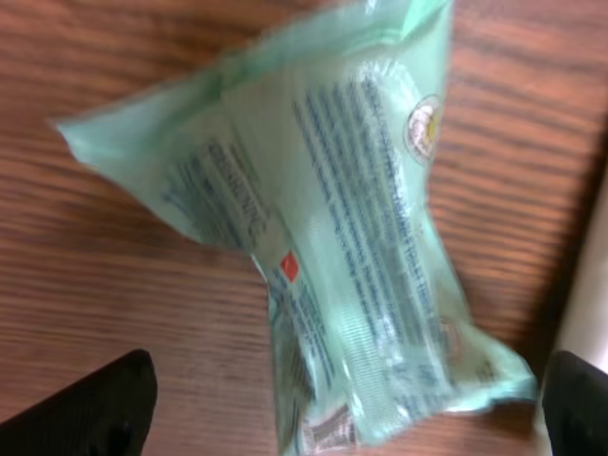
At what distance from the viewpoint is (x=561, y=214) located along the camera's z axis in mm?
122

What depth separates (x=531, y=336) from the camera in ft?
0.444

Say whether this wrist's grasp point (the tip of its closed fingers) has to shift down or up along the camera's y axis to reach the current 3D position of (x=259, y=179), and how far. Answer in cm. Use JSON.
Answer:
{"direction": "up", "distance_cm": 4.4}

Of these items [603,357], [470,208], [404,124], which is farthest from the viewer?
[470,208]

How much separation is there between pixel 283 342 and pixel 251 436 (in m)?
0.042

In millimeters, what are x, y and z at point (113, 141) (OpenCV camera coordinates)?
(-40, -18, 90)

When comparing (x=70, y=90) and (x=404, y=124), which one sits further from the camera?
(x=70, y=90)

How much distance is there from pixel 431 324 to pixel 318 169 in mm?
48

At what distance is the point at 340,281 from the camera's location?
0.303ft

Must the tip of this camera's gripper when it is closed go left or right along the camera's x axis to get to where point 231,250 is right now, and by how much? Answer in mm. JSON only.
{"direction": "left", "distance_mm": 30}

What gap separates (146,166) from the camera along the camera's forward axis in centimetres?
9.2

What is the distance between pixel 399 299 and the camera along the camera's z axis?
0.308 feet

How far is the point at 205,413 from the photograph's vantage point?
0.149 meters

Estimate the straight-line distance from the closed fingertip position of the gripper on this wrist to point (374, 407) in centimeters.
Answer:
1.8

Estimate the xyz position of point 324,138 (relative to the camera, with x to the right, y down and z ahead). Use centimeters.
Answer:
(0.4, -1.7, 8.0)

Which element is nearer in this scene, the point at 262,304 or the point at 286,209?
the point at 286,209

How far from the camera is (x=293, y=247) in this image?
91 millimetres

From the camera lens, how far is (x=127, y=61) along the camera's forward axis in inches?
4.50

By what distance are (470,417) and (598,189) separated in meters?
0.092

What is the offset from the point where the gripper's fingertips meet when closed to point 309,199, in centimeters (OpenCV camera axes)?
(-0.7, -4.0, -0.9)

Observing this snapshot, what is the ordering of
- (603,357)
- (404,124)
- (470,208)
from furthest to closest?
(470,208), (603,357), (404,124)

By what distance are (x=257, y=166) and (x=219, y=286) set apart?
0.059m

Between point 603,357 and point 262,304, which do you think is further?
point 262,304

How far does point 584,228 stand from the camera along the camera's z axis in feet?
0.403

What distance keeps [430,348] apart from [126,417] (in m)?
0.069

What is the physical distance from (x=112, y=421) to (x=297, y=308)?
0.042m

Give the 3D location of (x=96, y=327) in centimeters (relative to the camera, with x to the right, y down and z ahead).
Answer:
(-6.7, 3.2, 14.0)
